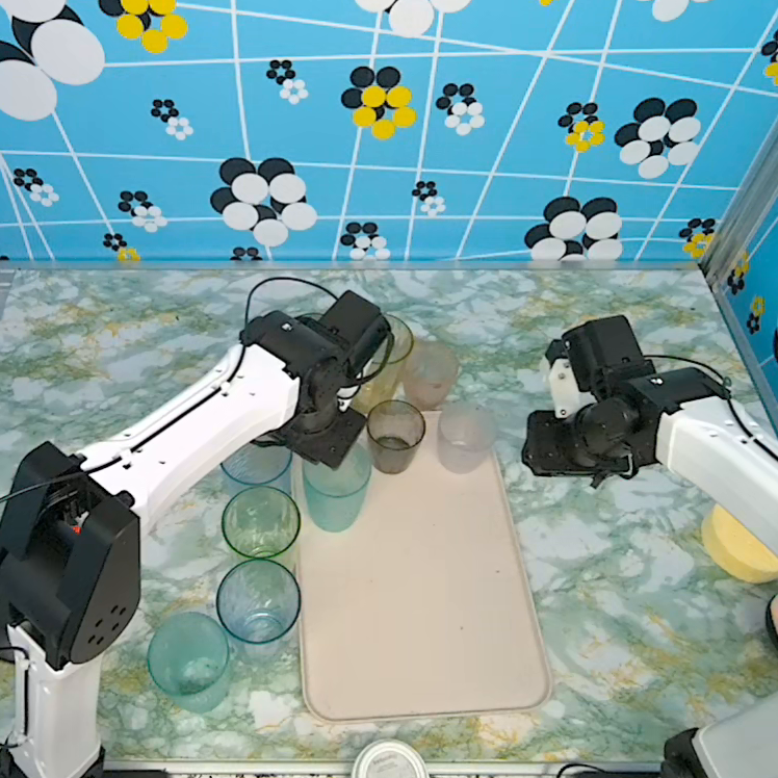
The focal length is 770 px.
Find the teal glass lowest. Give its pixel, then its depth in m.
(190, 658), 0.839 m
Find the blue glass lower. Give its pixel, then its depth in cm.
(257, 608), 86.0 cm
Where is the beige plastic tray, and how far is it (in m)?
(407, 611), 0.877 m
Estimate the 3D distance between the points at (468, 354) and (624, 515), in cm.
30.2
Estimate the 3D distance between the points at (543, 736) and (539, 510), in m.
0.263
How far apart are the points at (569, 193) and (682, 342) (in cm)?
27.6
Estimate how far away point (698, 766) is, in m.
0.652
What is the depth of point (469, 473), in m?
0.993
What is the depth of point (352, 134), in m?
1.091
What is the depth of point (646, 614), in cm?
87.9
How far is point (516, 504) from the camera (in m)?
0.968
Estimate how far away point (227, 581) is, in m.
0.761
